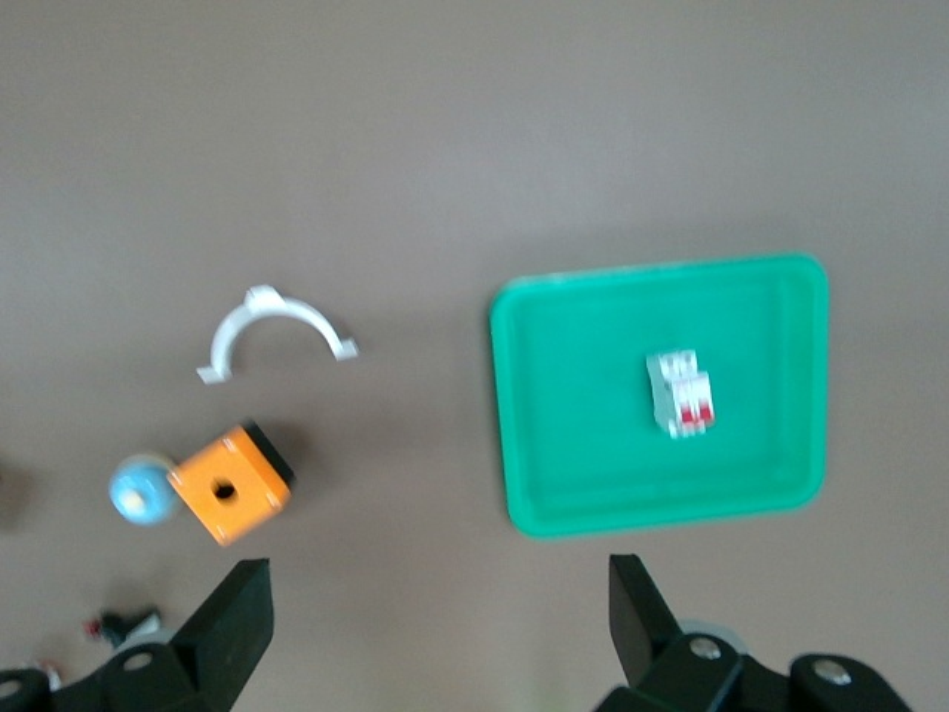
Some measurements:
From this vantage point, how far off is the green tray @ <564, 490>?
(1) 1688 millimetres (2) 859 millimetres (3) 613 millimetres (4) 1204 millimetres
3
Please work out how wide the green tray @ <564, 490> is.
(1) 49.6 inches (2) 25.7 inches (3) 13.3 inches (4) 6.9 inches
3
